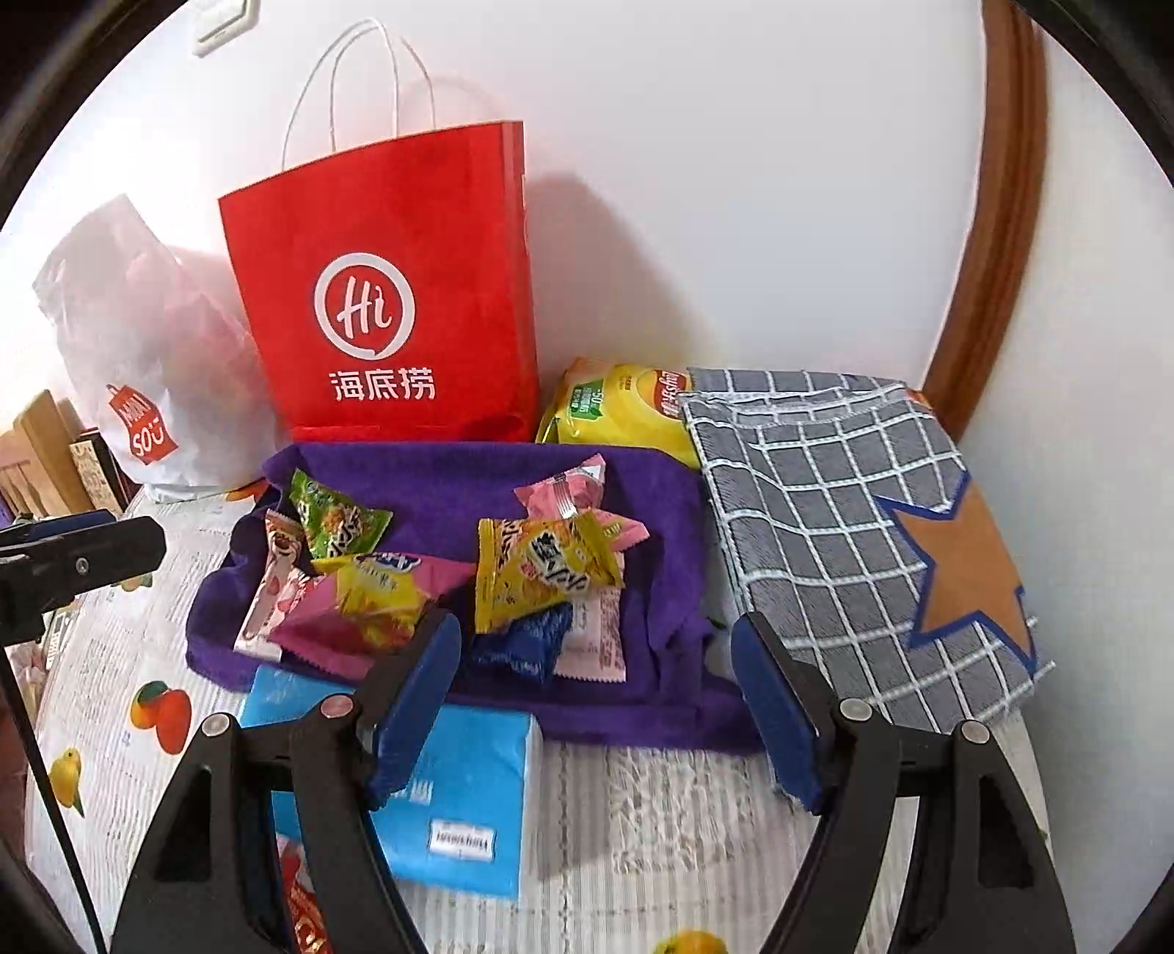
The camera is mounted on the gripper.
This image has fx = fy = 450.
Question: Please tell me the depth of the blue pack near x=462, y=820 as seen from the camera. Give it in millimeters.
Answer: Approx. 142 mm

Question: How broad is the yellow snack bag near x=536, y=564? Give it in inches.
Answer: Approx. 2.0 in

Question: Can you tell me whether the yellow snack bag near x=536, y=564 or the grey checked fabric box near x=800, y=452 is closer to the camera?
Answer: The yellow snack bag

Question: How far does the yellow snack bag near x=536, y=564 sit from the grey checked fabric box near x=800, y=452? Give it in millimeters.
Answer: Approx. 242 mm

